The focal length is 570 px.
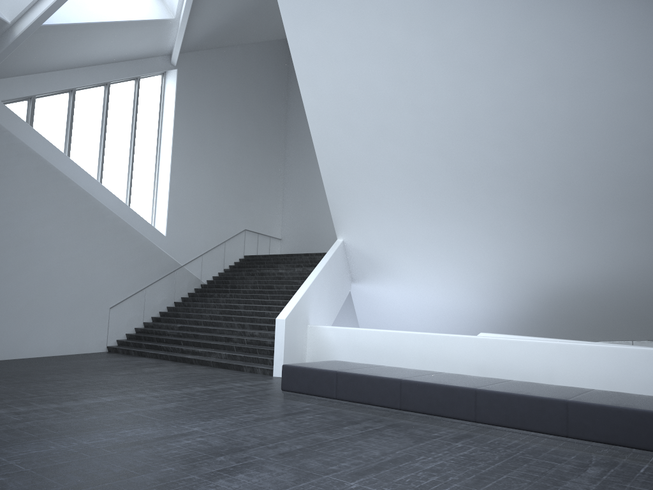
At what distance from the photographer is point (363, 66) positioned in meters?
12.3

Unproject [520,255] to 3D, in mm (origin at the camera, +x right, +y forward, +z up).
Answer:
(4693, 13668, -254)

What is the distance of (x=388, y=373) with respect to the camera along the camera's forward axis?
8832 mm

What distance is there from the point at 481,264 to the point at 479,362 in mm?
4033

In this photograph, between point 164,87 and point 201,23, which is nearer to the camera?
point 201,23

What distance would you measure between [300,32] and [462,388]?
8.71 m

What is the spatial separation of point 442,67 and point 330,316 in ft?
26.7

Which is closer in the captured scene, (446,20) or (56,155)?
(446,20)

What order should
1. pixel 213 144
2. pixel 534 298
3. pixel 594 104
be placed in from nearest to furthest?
pixel 594 104
pixel 534 298
pixel 213 144

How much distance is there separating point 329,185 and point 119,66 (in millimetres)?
7354

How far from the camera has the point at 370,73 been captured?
12277 mm

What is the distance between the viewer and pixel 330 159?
50.7 ft

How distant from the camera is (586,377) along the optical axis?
10130 mm

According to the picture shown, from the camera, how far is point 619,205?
10.9m

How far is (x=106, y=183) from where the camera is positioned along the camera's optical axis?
17388 mm

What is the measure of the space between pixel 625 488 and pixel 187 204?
17.2 m

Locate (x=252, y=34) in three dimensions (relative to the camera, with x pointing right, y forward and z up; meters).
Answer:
(-3.05, 23.19, 8.64)

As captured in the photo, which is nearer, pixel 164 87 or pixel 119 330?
pixel 119 330

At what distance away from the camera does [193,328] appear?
1647cm

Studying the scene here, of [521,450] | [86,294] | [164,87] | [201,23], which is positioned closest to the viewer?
[521,450]

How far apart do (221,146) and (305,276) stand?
6.95 metres

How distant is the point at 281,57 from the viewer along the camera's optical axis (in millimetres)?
27158

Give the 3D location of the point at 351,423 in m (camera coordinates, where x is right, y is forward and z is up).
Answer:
(0.33, 7.68, -2.43)
